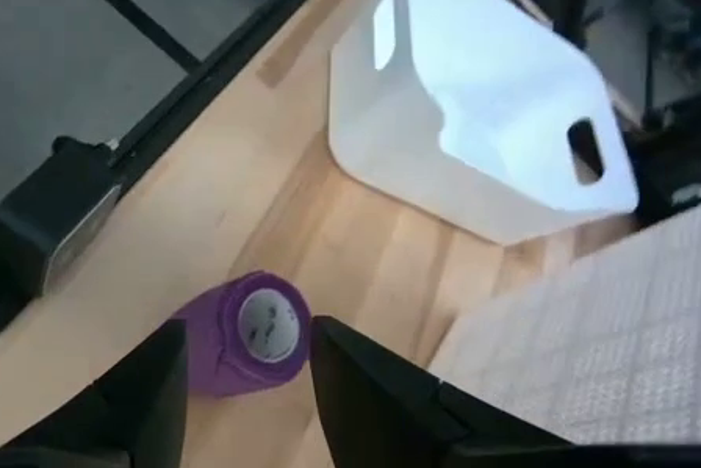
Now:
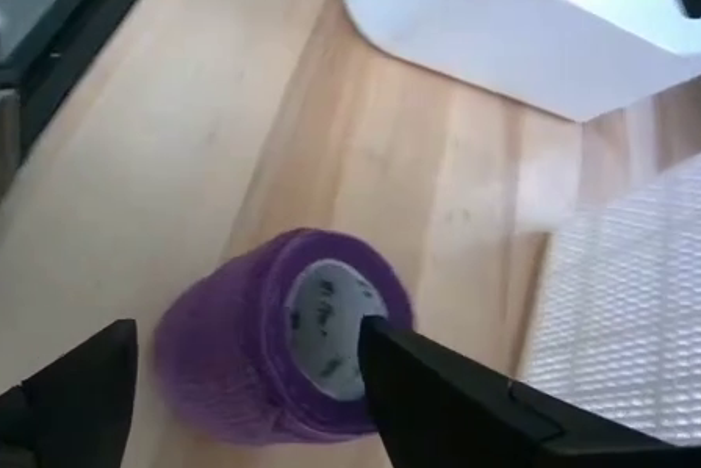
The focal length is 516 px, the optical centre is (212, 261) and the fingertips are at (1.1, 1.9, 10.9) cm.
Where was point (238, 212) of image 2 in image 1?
[232, 264]
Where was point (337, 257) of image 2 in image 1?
[276, 289]
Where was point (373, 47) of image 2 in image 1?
[344, 173]
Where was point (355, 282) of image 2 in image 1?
[286, 309]
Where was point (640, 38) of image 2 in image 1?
[526, 195]
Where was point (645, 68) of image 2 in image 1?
[536, 213]
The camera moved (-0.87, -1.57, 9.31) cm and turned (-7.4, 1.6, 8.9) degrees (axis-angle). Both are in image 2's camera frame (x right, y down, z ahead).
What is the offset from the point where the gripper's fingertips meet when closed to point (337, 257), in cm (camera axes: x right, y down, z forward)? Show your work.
In image 1: (276, 289)
Lens distortion: small
Without the rotation = (276, 289) rotated by (7.4, -1.6, -8.9) degrees = (260, 213)
Parallax in x = 260 − 337 = -77 px
Pixels from centre = 260 − 212 = 48 px
Depth = (focal length × move right − pixels from centre × move ahead) / parallax = (516 × (-0.87) − 48 × 9.31) / (-77) = (-448.92 − 446.88) / (-77) = -895.8 / (-77) = 11.6 cm
Right of the camera = (x − centre x) × depth / focal length = (337 − 212) × 11.6 / 516 = 2.8 cm
Down from the camera = (y − centre y) × depth / focal length = (257 − 261) × 11.6 / 516 = -0.1 cm
From the fingertips = (right, down, depth) − fingertips = (2.8, -0.1, 11.6) − (1.1, 1.9, 10.9) = (1.7, -2.0, 0.7) cm
If I closed now, would that point be between the fingertips? maybe
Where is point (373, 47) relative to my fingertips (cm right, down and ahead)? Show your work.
In image 1: (344, 173)
Lens distortion: small
Without the rotation = (344, 173) rotated by (7.4, -1.6, -8.9) degrees = (312, 84)
Parallax in x = 312 − 373 = -61 px
Pixels from centre = 312 − 212 = 100 px
Depth = (focal length × move right − pixels from centre × move ahead) / parallax = (516 × (-0.87) − 100 × 9.31) / (-61) = (-448.92 − 931) / (-61) = -1379.92 / (-61) = 22.6 cm
Right of the camera = (x − centre x) × depth / focal length = (373 − 212) × 22.6 / 516 = 7.1 cm
Down from the camera = (y − centre y) × depth / focal length = (47 − 261) × 22.6 / 516 = -9.4 cm
From the fingertips = (right, down, depth) − fingertips = (7.1, -9.4, 22.6) − (1.1, 1.9, 10.9) = (6.0, -11.3, 11.7) cm
If I closed now, would that point be between the fingertips? no
